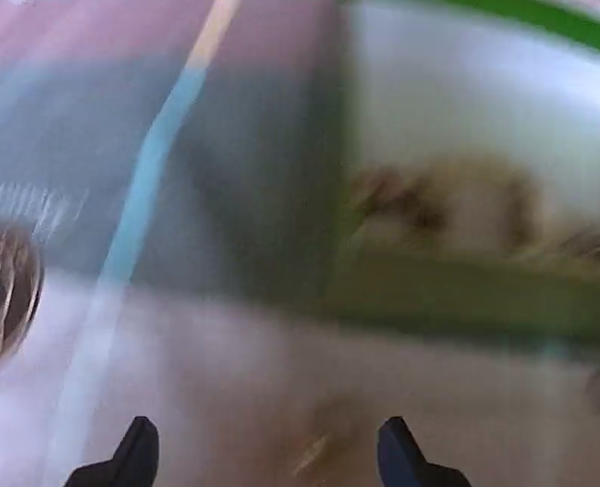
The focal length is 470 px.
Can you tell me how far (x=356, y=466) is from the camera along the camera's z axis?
0.166 m

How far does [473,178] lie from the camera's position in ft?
0.744

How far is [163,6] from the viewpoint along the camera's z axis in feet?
1.003

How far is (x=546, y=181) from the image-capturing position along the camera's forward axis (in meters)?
0.248

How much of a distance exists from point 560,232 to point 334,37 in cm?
18.8

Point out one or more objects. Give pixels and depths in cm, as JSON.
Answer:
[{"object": "small blurred gold trinket", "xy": [327, 443], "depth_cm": 17.0}]

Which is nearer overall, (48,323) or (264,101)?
(48,323)

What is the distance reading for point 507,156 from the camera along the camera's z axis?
253 millimetres

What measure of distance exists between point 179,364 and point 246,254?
5.8 centimetres

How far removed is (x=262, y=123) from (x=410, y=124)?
83 millimetres

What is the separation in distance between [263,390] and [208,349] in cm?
2.8

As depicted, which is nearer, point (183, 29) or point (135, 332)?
point (135, 332)

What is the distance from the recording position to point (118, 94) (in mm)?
255

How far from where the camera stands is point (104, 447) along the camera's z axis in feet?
0.528

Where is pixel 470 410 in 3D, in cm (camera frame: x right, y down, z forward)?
(7.4, 6.9, 18.0)

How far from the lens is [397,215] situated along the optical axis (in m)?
0.221

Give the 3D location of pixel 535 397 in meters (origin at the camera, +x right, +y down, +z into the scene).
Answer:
(0.109, 0.066, 0.185)

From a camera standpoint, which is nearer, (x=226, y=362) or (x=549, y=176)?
(x=226, y=362)
